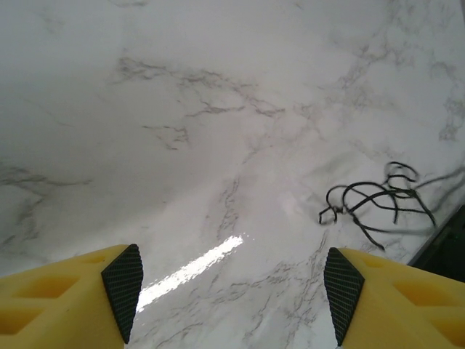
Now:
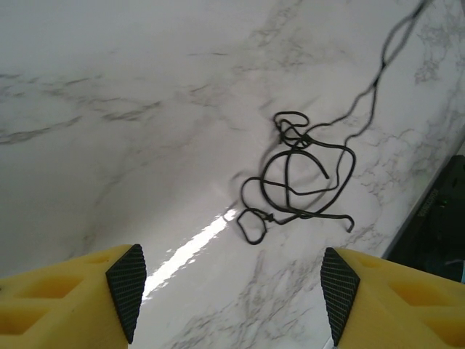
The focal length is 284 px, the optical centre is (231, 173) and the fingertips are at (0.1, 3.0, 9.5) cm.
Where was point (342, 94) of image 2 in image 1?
[388, 135]
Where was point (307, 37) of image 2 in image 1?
[371, 88]
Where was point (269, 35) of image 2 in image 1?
[348, 82]
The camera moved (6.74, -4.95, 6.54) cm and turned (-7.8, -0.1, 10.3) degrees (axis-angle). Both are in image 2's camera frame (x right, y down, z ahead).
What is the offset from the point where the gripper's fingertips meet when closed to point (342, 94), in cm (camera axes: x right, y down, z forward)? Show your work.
Match in image 1: (388, 135)
Lens distortion: small
With the camera's turn undone = (388, 135) rotated by (7.8, 0.1, -10.3) degrees = (381, 66)
Parallax in x = 381 - 342 = 39 px
Pixels from centre = 381 - 231 = 150 px
Depth = (focal length * move right - pixels from centre * move ahead) / parallax = (284 * 6.74 - 150 * 6.54) / 39 = (1914.16 - 981) / 39 = 933.16 / 39 = 23.9 cm
Right of the camera = (x - centre x) * depth / focal length = (342 - 231) * 23.9 / 284 = 9.3 cm
Down from the camera = (y - centre y) * depth / focal length = (94 - 173) * 23.9 / 284 = -6.6 cm
From the fingertips = (right, down, depth) - fingertips = (9.3, -6.6, 23.9) - (0.1, 3.0, 9.5) = (9.2, -9.6, 14.4) cm
Between the fingers? no
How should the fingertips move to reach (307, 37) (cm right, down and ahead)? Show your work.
Match in image 1: (371, 88)
Lens distortion: small
With the camera's turn undone = (371, 88) rotated by (7.8, 0.1, -10.3) degrees = (358, 18)
Parallax in x = 358 - 307 = 51 px
Pixels from centre = 358 - 231 = 127 px
Depth = (focal length * move right - pixels from centre * move ahead) / parallax = (284 * 6.74 - 127 * 6.54) / 51 = (1914.16 - 830.58) / 51 = 1083.58 / 51 = 21.2 cm
Right of the camera ≈ 5.8 cm
Down from the camera ≈ -10.3 cm
From the fingertips = (right, down, depth) - fingertips = (5.8, -10.3, 21.2) - (0.1, 3.0, 9.5) = (5.7, -13.3, 11.7) cm
Between the fingers? no
